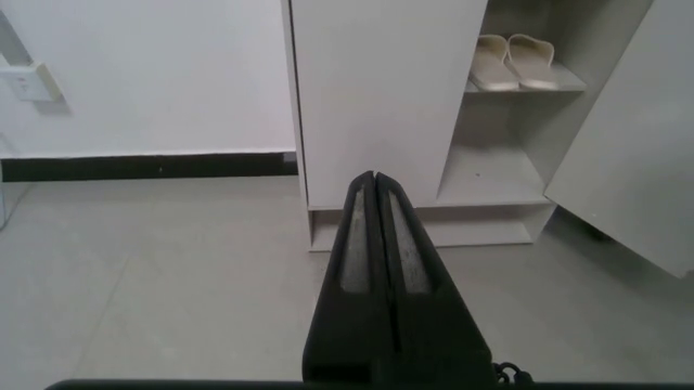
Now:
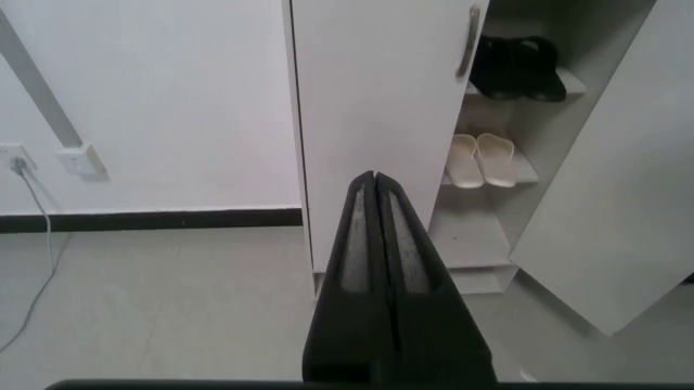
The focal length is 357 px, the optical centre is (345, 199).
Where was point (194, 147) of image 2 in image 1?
[168, 69]
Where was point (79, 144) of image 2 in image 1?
[28, 62]
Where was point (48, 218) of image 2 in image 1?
[2, 163]
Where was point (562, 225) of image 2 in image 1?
[619, 136]
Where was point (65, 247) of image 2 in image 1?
[22, 198]
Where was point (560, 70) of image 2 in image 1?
out of view
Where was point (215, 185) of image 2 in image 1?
[194, 121]
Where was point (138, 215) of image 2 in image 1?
[107, 159]
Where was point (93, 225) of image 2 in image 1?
[56, 174]
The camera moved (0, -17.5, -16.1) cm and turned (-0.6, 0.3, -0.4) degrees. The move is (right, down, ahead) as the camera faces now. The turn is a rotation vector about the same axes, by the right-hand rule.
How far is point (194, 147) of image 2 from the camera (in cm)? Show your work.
Same point in image 1: (168, 69)
Lens distortion: small
Without the rotation = (168, 69) rotated by (0.6, -0.3, 0.4) degrees = (166, 63)
Disparity in y = 63 - 147 = -84 px
Pixels from centre = 63 - 199 = -136 px
Depth = (focal length · move down - pixels from centre · move ahead) / disparity = (357 · (-17.5) - (-136) · (-16.1)) / (-84) = (-6247.5 - 2189.6) / (-84) = -8437.1 / (-84) = 100.4 cm
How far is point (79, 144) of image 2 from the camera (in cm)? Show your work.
Same point in image 1: (28, 62)
Lens distortion: small
Without the rotation = (28, 62) rotated by (0.6, -0.3, 0.4) degrees = (24, 55)
Disparity in y = 55 - 144 = -89 px
Pixels from centre = 55 - 199 = -144 px
Depth = (focal length · move down - pixels from centre · move ahead) / disparity = (357 · (-17.5) - (-144) · (-16.1)) / (-89) = (-6247.5 - 2318.4) / (-89) = -8565.9 / (-89) = 96.2 cm
